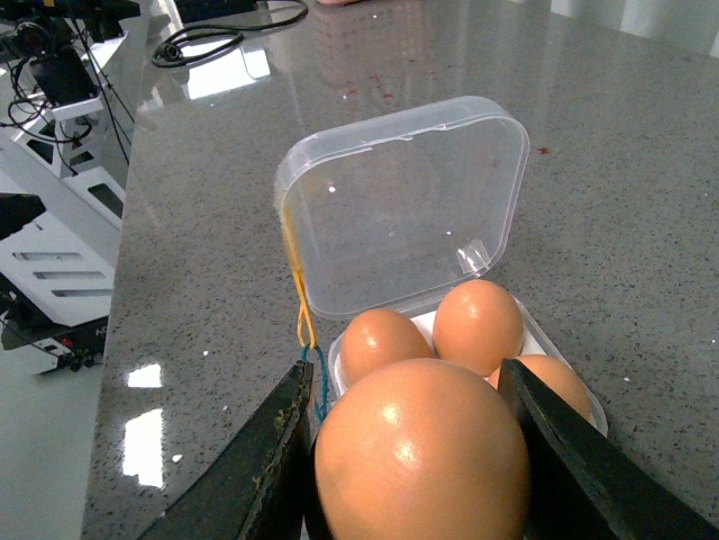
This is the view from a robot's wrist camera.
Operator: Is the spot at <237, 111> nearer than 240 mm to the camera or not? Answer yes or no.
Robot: No
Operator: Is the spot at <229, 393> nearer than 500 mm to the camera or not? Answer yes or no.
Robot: Yes
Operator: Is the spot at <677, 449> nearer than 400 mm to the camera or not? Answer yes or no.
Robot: Yes
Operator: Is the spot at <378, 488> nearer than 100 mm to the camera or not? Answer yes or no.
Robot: Yes
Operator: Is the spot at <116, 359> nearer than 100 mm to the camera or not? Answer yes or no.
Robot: No
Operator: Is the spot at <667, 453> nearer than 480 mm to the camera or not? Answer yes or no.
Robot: Yes
